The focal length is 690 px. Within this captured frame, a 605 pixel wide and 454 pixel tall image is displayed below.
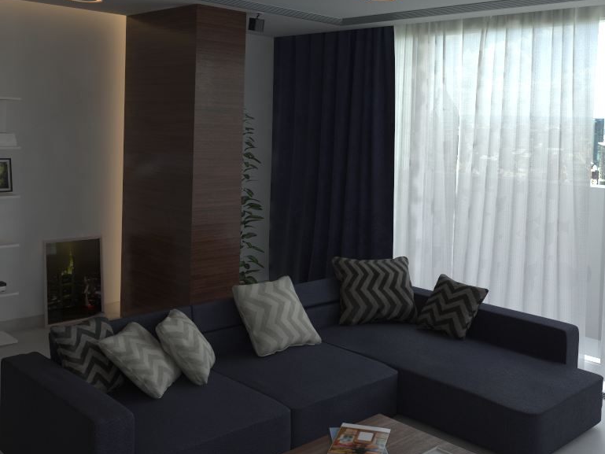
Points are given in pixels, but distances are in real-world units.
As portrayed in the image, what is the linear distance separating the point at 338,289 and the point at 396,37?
2249 millimetres

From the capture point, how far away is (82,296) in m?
5.95

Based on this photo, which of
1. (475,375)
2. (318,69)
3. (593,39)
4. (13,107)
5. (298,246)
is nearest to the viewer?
(475,375)

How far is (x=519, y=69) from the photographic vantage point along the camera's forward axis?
4.97 meters

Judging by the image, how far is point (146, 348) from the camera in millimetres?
3664

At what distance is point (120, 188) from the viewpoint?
6094mm

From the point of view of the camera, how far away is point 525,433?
356 centimetres

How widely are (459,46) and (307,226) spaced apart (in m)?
2.29

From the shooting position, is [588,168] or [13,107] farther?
[13,107]

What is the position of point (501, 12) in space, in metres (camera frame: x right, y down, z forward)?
(1.44, -1.55, 4.85)

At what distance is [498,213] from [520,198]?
0.20 metres

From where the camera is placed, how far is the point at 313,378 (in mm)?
3892

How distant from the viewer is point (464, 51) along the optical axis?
5.32 m

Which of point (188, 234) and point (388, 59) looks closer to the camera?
point (188, 234)

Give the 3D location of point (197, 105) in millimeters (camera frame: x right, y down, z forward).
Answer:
(-780, -897, 5126)

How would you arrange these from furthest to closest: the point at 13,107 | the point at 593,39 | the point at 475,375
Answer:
the point at 13,107 > the point at 593,39 > the point at 475,375

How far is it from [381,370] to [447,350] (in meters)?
0.50

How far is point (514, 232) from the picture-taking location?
16.9 ft

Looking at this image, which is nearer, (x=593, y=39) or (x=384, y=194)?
(x=593, y=39)

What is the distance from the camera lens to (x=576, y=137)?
4698mm

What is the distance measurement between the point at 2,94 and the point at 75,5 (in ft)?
2.86

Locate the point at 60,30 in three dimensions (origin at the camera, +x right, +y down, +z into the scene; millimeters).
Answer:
(-1932, -1574, 5539)

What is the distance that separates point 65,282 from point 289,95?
2661 millimetres
